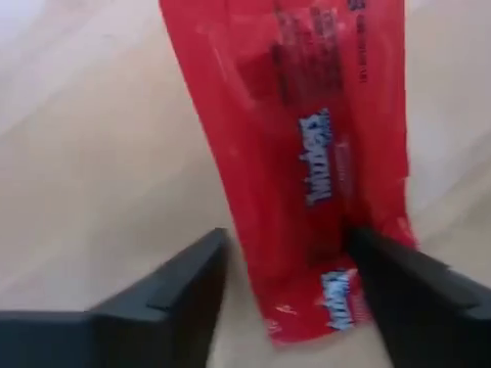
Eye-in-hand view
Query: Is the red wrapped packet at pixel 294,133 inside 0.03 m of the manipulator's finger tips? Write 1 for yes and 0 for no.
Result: 0
